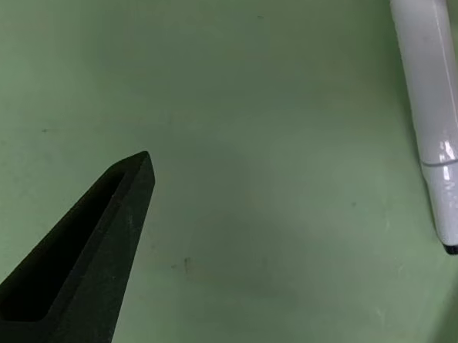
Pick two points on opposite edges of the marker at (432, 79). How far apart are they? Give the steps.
Real size ≈ 1.5 cm
Edge pixels: (406, 84), (457, 75)
Size in pixels = √((457 − 406)² + (84 − 75)²) = 52 px
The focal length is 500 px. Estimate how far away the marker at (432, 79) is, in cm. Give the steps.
Distance = focal length × real size / size in pixels = 500 × 1.5 / 52 = 14.4 cm
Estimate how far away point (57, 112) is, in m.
0.174
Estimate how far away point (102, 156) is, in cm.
17.8
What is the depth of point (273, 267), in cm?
19.1
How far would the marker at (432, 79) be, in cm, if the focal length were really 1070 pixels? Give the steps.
Distance = focal length × real size / size in pixels = 1070 × 1.5 / 52 = 30.9 cm
